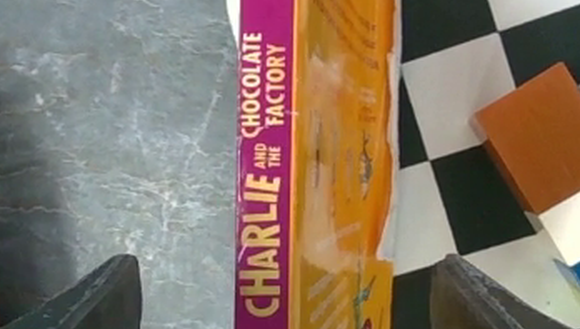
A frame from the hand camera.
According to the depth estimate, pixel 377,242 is 24.8cm from the camera.
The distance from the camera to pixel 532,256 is 25.9cm.
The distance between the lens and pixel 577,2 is 25.8cm.
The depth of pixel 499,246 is 26.1cm.
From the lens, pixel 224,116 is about 28.1cm away.
